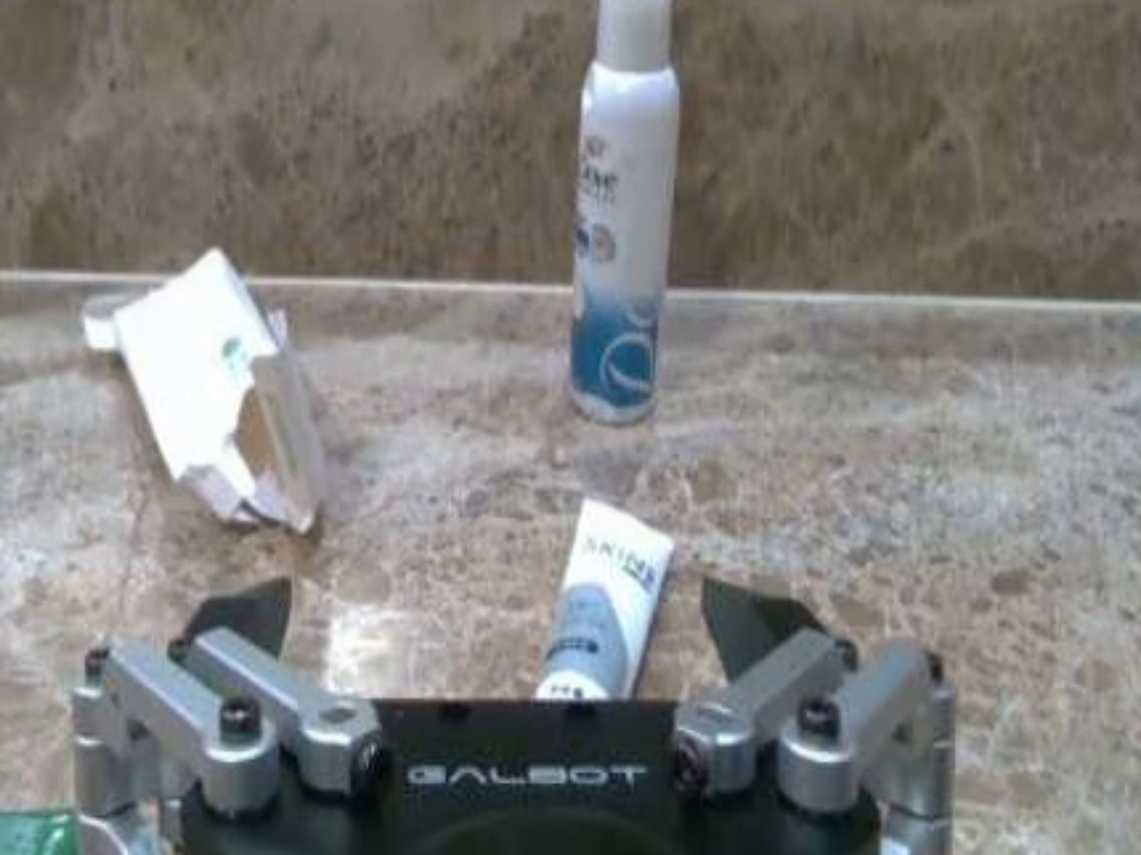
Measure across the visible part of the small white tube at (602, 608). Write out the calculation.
Actual size ≈ 3.0 cm
Endpoints: (560, 597), (652, 621)
Size in the image = √((652 - 560)² + (621 - 597)²) = 95 px
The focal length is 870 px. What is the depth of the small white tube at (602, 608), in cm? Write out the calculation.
Distance = focal length · actual size / size in the image = 870 · 3.0 / 95 = 27.5 cm
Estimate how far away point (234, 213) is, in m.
0.470
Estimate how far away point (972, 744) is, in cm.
24.1
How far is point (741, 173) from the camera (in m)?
0.420
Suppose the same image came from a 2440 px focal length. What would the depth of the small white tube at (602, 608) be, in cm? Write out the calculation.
Distance = focal length · actual size / size in the image = 2440 · 3.0 / 95 = 77.1 cm
